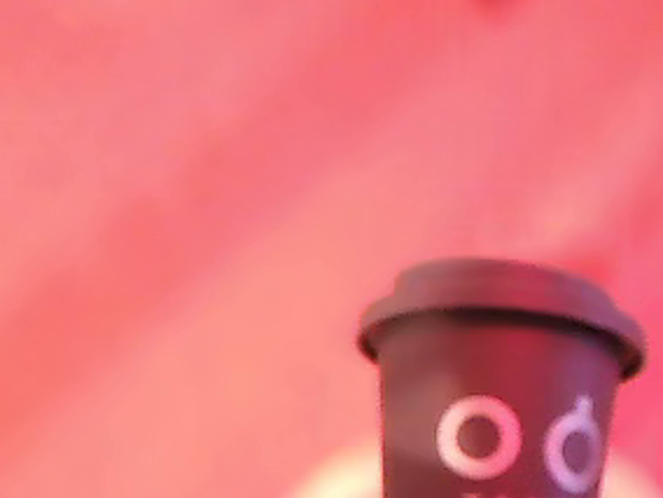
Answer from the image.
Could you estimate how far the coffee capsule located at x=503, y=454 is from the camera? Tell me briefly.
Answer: The distance from the camera to the coffee capsule located at x=503, y=454 is 111 mm.
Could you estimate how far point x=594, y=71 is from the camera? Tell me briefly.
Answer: The distance from the camera to point x=594, y=71 is 361 mm.
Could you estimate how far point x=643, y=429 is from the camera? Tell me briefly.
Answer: The distance from the camera to point x=643, y=429 is 279 mm.
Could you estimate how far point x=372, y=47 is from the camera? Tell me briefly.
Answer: The distance from the camera to point x=372, y=47 is 380 mm.
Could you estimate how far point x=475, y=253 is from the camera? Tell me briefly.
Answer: The distance from the camera to point x=475, y=253 is 322 mm.
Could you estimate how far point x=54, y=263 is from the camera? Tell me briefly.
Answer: The distance from the camera to point x=54, y=263 is 340 mm.
